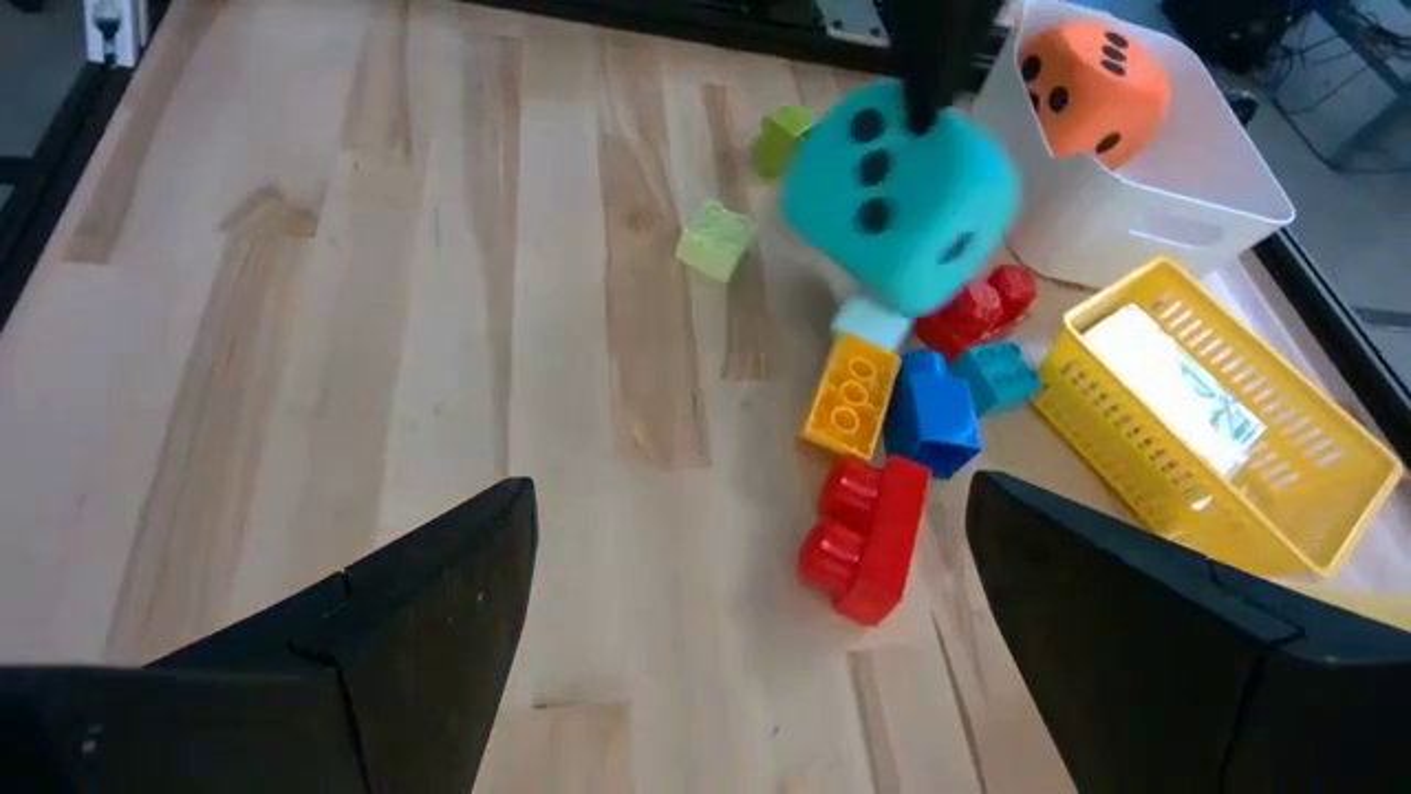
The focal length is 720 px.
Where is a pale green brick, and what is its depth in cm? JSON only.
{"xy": [717, 234], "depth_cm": 37.0}
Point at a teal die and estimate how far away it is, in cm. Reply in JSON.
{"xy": [898, 199], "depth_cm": 30.7}
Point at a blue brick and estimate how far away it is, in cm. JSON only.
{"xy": [933, 426], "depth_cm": 31.9}
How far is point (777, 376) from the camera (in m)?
0.35
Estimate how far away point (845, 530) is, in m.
0.29
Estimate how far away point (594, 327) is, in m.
0.34
